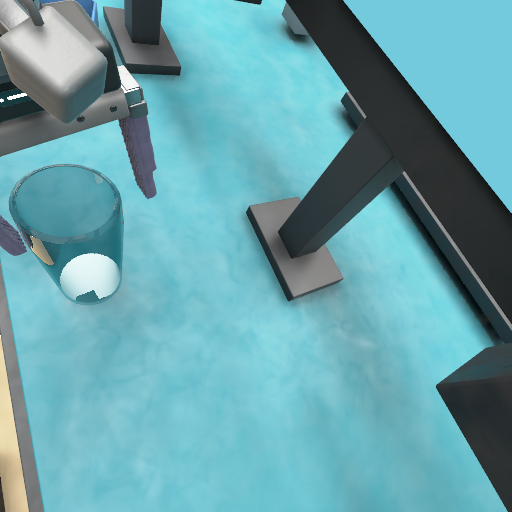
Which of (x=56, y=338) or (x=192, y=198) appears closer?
(x=56, y=338)

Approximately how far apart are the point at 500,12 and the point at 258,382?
38.9cm

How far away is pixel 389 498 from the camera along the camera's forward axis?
1.225ft

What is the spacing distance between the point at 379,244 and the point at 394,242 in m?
0.039

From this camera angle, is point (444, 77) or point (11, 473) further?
point (11, 473)

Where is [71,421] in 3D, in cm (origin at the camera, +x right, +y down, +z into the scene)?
(-18.3, 16.4, 30.4)

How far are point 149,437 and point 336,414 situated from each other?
230mm

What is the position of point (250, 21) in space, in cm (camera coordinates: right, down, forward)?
(-1.4, -59.5, 77.6)

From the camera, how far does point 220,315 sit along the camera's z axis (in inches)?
15.92

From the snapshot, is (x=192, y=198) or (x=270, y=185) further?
(x=270, y=185)

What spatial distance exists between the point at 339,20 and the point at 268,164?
0.942ft

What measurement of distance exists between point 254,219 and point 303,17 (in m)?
0.253

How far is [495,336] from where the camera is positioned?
564 mm

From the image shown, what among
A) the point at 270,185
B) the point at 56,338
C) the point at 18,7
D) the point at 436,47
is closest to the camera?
the point at 18,7

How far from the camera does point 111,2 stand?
0.621 meters

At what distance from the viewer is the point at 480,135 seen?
0.201 m

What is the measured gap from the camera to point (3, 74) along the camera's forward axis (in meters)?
0.140

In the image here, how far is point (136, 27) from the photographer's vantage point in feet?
1.760

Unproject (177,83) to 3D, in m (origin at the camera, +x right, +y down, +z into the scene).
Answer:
(-0.149, -0.327, 0.579)

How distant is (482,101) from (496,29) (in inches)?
1.51

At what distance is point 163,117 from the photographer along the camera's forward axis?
52.8 centimetres

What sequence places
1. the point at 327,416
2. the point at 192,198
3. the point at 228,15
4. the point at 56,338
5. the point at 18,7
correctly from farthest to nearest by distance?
the point at 228,15, the point at 192,198, the point at 327,416, the point at 56,338, the point at 18,7

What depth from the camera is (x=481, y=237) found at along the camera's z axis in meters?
0.228
